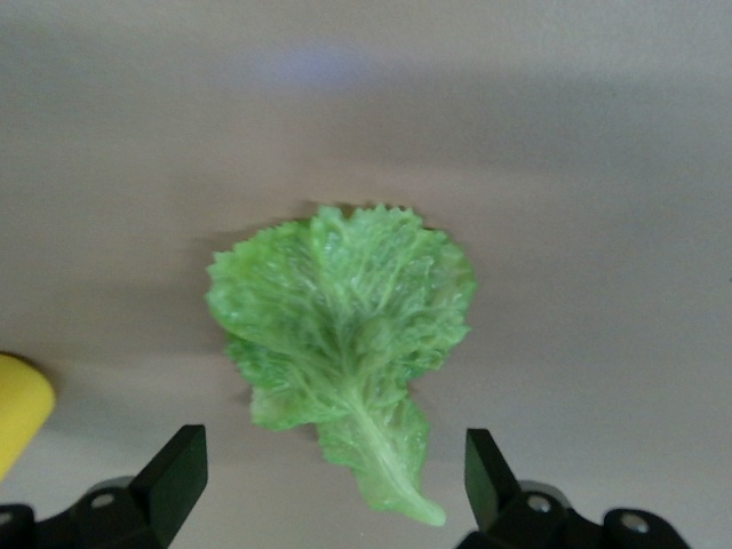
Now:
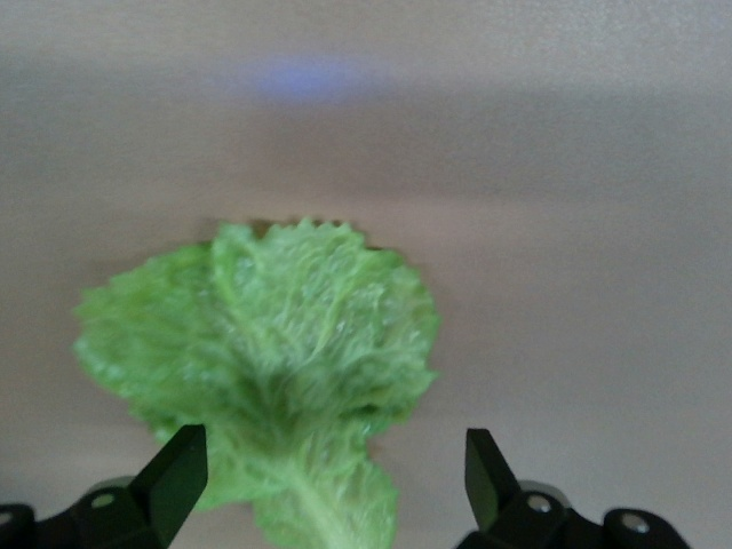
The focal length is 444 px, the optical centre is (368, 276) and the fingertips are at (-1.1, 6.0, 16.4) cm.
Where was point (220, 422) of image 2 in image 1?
[302, 359]
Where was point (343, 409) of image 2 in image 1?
[399, 352]
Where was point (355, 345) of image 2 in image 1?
[410, 303]
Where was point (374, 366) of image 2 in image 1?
[424, 320]
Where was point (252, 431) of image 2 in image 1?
[326, 368]
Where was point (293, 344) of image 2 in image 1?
[362, 301]
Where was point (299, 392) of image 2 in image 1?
[367, 338]
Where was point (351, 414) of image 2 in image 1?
[400, 359]
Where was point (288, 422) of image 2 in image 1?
[355, 361]
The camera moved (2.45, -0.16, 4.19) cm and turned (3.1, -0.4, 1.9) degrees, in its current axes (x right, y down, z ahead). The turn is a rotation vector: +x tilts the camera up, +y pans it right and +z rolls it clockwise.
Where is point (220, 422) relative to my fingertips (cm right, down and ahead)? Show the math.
Same point in image 1: (302, 359)
Lens distortion: small
With the camera's turn undone = (302, 359) rotated by (-3.1, 0.4, -1.9) degrees = (308, 386)
Parallax in x = 308 - 220 = 88 px
Pixels from centre = 308 - 368 = -60 px
Depth = (focal length * move right - pixels from centre * move ahead) / parallax = (444 * 2.45 - (-60) * 4.19) / 88 = (1087.8 - (-251.4)) / 88 = 1339.2 / 88 = 15.2 cm
Right of the camera = (x - centre x) * depth / focal length = (220 - 368) * 15.2 / 444 = -5.1 cm
Down from the camera = (y - centre y) * depth / focal length = (422 - 276) * 15.2 / 444 = 5.0 cm
Offset = (right, down, depth) - fingertips = (-5.1, 5.0, 15.2) - (-1.1, 6.0, 16.4) = (-4.0, -1.0, -1.2) cm
Would the fingertips close on that exact spot? maybe
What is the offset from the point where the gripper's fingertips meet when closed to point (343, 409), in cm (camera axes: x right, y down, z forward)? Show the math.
Same point in image 1: (399, 352)
Lens distortion: small
With the camera's turn undone = (399, 352) rotated by (-3.1, 0.4, -1.9) degrees = (405, 376)
Parallax in x = 405 - 343 = 62 px
Pixels from centre = 405 - 368 = 37 px
Depth = (focal length * move right - pixels from centre * move ahead) / parallax = (444 * 2.45 - 37 * 4.19) / 62 = (1087.8 - 155.03) / 62 = 932.77 / 62 = 15.0 cm
Right of the camera = (x - centre x) * depth / focal length = (343 - 368) * 15.0 / 444 = -0.8 cm
Down from the camera = (y - centre y) * depth / focal length = (409 - 276) * 15.0 / 444 = 4.5 cm
Offset = (right, down, depth) - fingertips = (-0.8, 4.5, 15.0) - (-1.1, 6.0, 16.4) = (0.3, -1.5, -1.4) cm
Would the fingertips close on that exact spot? maybe
